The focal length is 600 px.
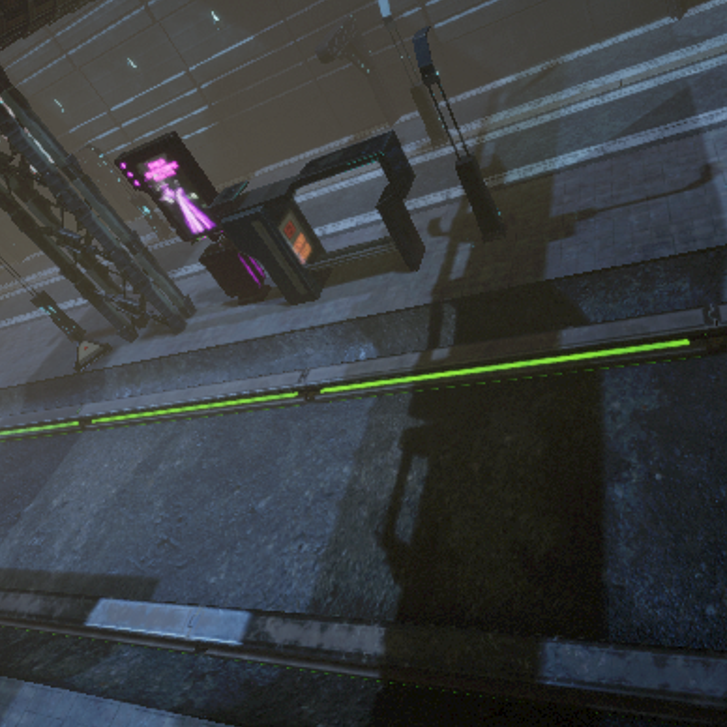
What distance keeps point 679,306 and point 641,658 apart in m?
7.58

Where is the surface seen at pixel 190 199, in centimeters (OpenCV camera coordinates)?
(-533, -511, 1819)

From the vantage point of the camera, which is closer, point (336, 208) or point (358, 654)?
point (358, 654)

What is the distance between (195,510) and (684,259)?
524 inches

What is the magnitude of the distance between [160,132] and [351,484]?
25.6 meters

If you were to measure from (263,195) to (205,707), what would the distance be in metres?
12.5

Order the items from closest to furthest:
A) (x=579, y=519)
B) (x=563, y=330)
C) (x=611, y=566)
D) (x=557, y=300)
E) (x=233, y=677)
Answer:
(x=611, y=566) < (x=579, y=519) < (x=233, y=677) < (x=563, y=330) < (x=557, y=300)

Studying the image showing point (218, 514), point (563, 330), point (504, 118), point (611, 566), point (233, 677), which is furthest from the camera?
point (504, 118)

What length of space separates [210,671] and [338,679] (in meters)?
2.88

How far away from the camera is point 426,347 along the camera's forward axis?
1599 cm

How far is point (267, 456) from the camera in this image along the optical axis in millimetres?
16297

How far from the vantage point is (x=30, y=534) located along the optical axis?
62.1 feet

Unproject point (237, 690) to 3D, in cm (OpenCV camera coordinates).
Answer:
(-232, 595, 1155)

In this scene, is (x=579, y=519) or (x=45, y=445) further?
(x=45, y=445)

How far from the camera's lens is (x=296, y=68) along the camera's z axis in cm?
2694

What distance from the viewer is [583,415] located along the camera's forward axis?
1246 cm

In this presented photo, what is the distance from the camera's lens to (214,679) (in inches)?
474

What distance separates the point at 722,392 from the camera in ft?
37.2

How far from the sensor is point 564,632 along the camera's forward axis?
9813 millimetres

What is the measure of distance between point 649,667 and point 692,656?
567 mm

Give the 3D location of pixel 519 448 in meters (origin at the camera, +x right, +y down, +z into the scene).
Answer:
(3.27, 1.73, 12.63)

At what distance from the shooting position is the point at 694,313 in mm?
11960

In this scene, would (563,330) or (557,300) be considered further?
(557,300)
